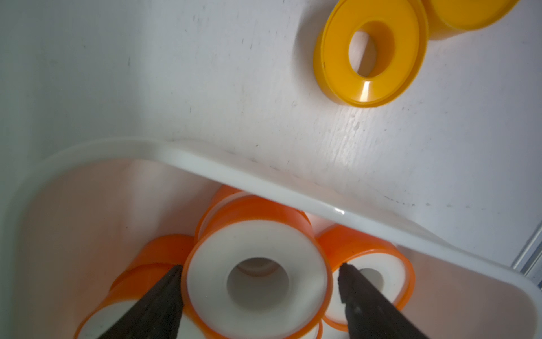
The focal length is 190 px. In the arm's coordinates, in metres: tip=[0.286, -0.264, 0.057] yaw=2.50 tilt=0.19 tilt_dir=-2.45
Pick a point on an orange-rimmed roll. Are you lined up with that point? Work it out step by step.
Orange-rimmed roll: pixel (258, 239)
Going straight down, the gripper lands at: (265, 220)
Gap right in the picture ≈ -0.005 m
Gap up in the picture ≈ 0.023 m (measured in the arm's xy plane; from this camera angle, the point appears below the landing spot)
Picture right, in the arm's axes = (cos(yaw), sin(yaw)) = (cos(2.50), sin(2.50)) = (-0.801, 0.598)
Picture up, in the arm's axes = (-sin(yaw), cos(yaw)) = (-0.598, -0.801)
Move = gap right × picture right + gap up × picture up = -0.005 × (-0.801, 0.598) + 0.023 × (-0.598, -0.801) = (-0.010, -0.021) m
Goal = tip + move = (0.286, -0.264) + (-0.010, -0.021) = (0.276, -0.285) m
Length of the move = √((-0.010)² + (-0.021)²) = 0.023 m
Lined up (within 0.02 m)? 0.023 ≥ 0.02, so no
